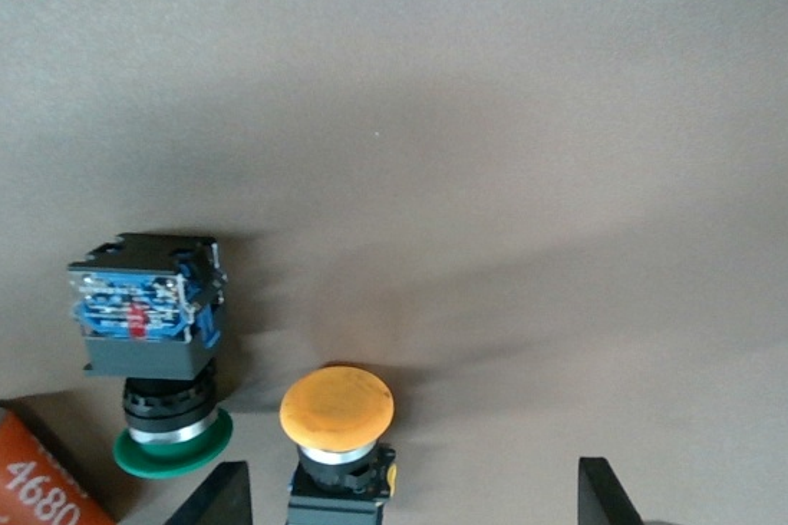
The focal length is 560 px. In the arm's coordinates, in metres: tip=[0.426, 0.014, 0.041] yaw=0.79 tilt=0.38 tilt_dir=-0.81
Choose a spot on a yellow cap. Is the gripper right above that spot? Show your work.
Yellow cap: at (338, 409)
Going straight down, the gripper lands at: (425, 365)
Error right in the picture ≈ -0.029 m
Error up in the picture ≈ -0.001 m
Picture right, in the arm's axes = (cos(yaw), sin(yaw)) = (cos(0.79), sin(0.79)) = (0.704, 0.710)
Picture up, in the arm's axes = (-sin(yaw), cos(yaw)) = (-0.710, 0.704)
Move = error right × picture right + error up × picture up = -0.029 × (0.704, 0.710) + (-0.001) × (-0.710, 0.704) = (-0.020, -0.021) m
Goal = tip + move = (0.426, 0.014) + (-0.020, -0.021) = (0.406, -0.007) m
Distance to move = √((-0.020)² + (-0.021)²) = 0.029 m
Lined up (within 0.02 m)? 0.029 ≥ 0.02, so no
